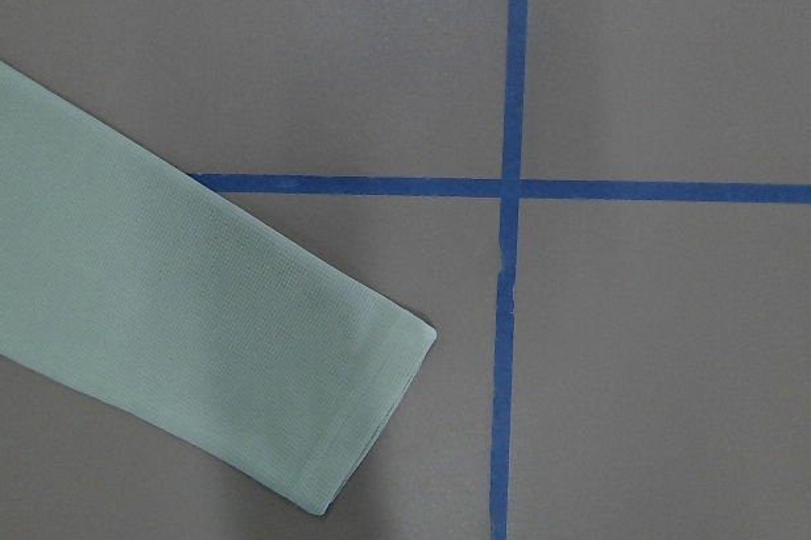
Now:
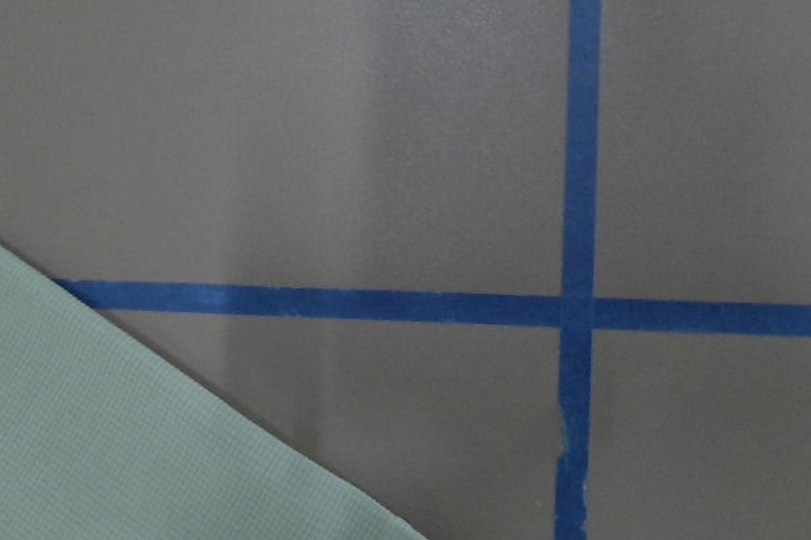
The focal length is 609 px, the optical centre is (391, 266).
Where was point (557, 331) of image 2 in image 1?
[498, 199]
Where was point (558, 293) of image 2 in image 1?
[499, 176]
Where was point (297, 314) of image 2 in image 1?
[342, 192]
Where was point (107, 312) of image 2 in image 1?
[223, 193]
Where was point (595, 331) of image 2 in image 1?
[521, 199]
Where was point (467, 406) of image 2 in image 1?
[445, 245]
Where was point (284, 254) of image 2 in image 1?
[333, 155]
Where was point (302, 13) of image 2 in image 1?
[341, 0]
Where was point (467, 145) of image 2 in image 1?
[446, 86]
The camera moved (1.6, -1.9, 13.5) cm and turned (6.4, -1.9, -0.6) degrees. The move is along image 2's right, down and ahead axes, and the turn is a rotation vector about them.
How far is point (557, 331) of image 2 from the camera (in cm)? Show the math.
Same point in image 1: (498, 199)
Lens distortion: small
Without the rotation = (498, 199) rotated by (-6.4, 1.9, 0.6) degrees = (519, 268)
Parallax in y = 268 - 331 = -63 px
Pixels from centre = 268 - 266 = 2 px
Depth = (focal length × move down - pixels from centre × move ahead) / parallax = (609 × (-1.9) - 2 × 13.5) / (-63) = (-1157.1 - 27) / (-63) = -1184.1 / (-63) = 18.8 cm
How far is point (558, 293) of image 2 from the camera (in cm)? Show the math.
Same point in image 1: (499, 176)
Lens distortion: small
Without the rotation = (499, 176) rotated by (-6.4, 1.9, 0.6) degrees = (519, 246)
Parallax in y = 246 - 293 = -47 px
Pixels from centre = 246 - 266 = -20 px
Depth = (focal length × move down - pixels from centre × move ahead) / parallax = (609 × (-1.9) - (-20) × 13.5) / (-47) = (-1157.1 - (-270)) / (-47) = -887.1 / (-47) = 18.9 cm
